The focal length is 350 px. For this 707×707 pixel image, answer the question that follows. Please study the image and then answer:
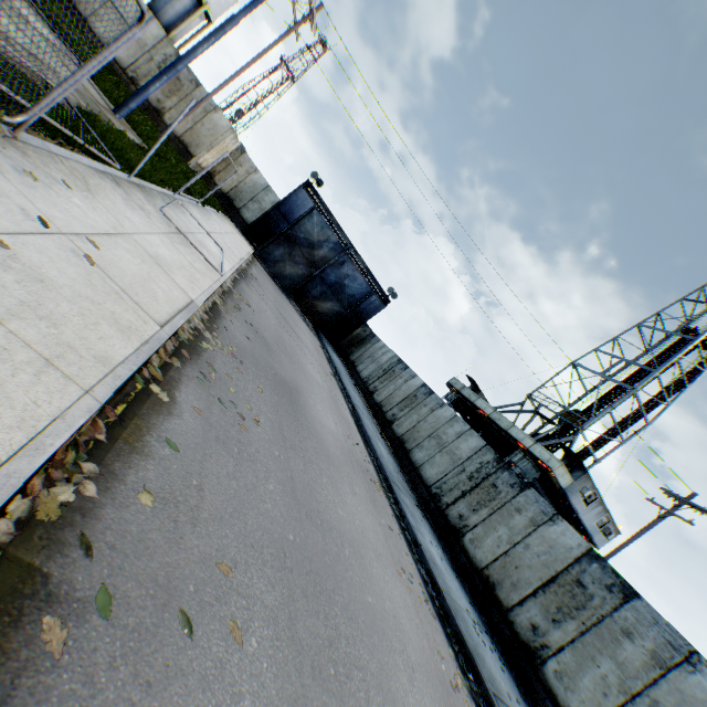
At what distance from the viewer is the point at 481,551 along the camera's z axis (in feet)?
35.6

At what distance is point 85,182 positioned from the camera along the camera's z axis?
5.32m

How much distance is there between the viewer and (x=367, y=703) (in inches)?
131

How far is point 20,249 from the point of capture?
2.99 m

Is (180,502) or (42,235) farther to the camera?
(42,235)

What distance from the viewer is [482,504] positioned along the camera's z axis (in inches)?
472

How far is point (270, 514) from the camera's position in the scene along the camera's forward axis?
4.05 metres

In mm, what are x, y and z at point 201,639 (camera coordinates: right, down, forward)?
(-994, 1868, 2312)

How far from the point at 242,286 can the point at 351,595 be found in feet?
33.8

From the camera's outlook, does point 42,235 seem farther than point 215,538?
Yes

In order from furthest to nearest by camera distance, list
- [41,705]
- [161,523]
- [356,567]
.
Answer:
1. [356,567]
2. [161,523]
3. [41,705]

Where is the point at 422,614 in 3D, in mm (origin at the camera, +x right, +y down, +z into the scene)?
(1215, 4599, 6223)

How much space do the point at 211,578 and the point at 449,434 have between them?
13.8m

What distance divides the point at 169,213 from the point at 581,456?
106 ft

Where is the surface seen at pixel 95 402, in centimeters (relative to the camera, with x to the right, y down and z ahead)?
(-189, 36, 258)

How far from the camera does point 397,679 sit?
4.07 meters

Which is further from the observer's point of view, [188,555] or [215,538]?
[215,538]

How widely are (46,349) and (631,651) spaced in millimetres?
11381

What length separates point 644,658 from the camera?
23.9 ft

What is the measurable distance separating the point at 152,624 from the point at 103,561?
478mm

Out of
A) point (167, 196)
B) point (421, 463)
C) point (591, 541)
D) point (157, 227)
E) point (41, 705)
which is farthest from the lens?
point (591, 541)

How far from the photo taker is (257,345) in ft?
28.8

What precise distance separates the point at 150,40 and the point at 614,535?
1592 inches
